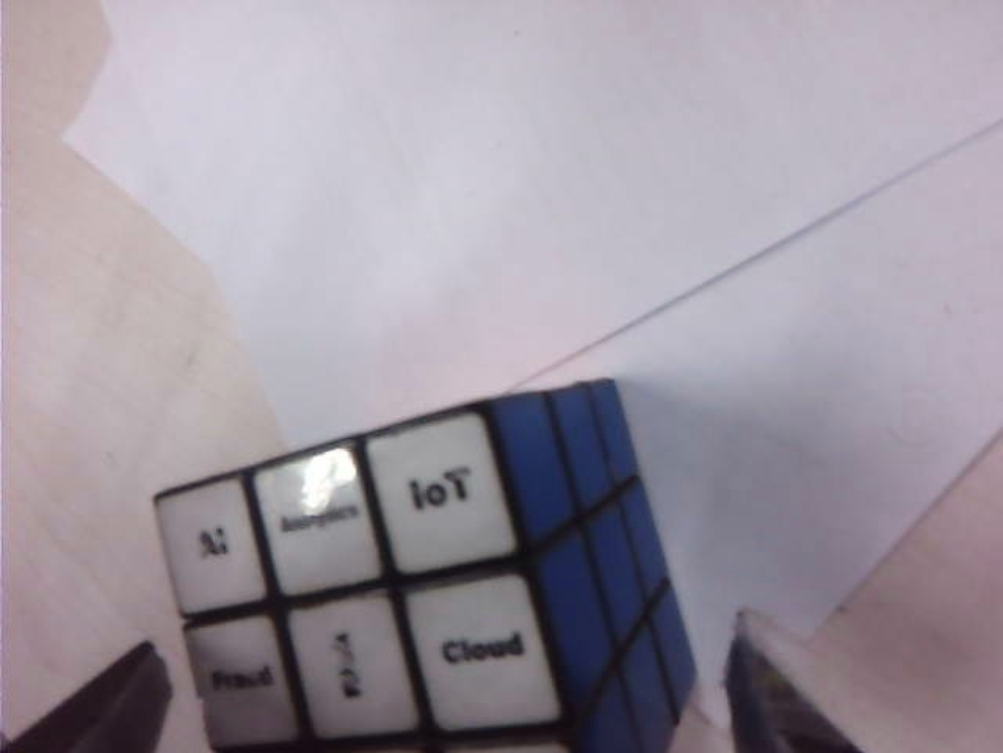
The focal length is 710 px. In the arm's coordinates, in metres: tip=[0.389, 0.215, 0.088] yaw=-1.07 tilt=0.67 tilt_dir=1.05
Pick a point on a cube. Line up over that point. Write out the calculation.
Cube: at (425, 603)
Spot straight below the gripper: (443, 651)
Error right in the picture ≈ 0.003 m
Error up in the picture ≈ 0.010 m
Picture right, in the arm's axes = (cos(yaw), sin(yaw)) = (cos(-1.07), sin(-1.07)) = (0.480, -0.877)
Picture up, in the arm's axes = (-sin(yaw), cos(yaw)) = (0.877, 0.480)
Move = error right · picture right + error up · picture up = 0.003 · (0.480, -0.877) + 0.010 · (0.877, 0.480) = (0.010, 0.002) m
Goal = tip + move = (0.389, 0.215) + (0.010, 0.002) = (0.399, 0.217) m
Length of the move = √(0.010² + 0.002²) = 0.010 m
Lined up to begin with (within 0.02 m)? 0.010 < 0.02, so yes
